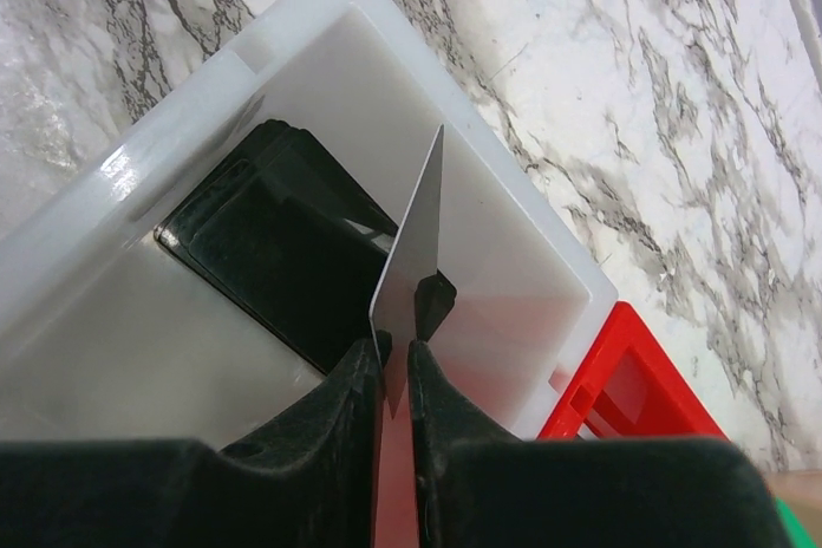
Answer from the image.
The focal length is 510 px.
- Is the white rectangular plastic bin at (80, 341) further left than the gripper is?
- Yes
